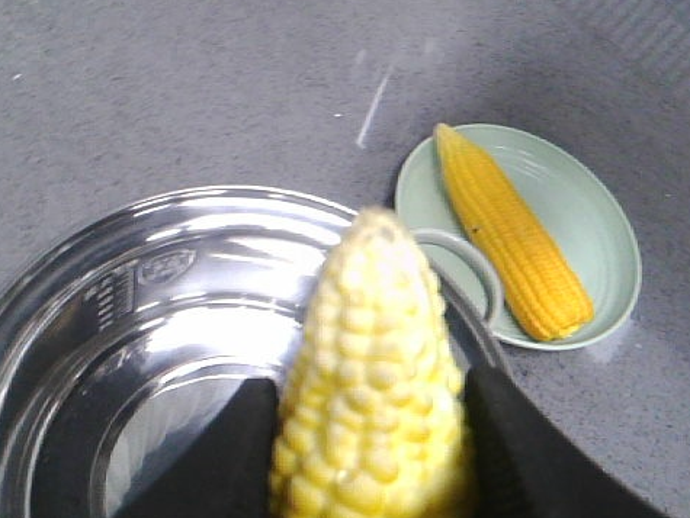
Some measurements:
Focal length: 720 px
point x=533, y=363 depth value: 49 cm
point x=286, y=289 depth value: 37 cm
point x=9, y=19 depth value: 53 cm
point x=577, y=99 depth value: 65 cm
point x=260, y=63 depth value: 58 cm
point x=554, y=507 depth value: 7 cm
